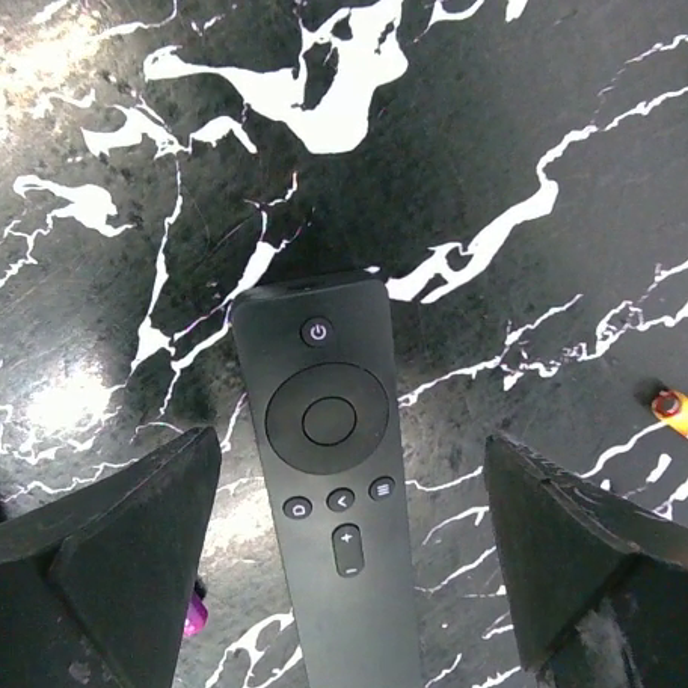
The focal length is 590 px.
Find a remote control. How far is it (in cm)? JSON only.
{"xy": [314, 338], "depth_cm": 13.9}
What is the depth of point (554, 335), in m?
0.171
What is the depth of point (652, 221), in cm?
16.4
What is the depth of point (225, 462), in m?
0.164
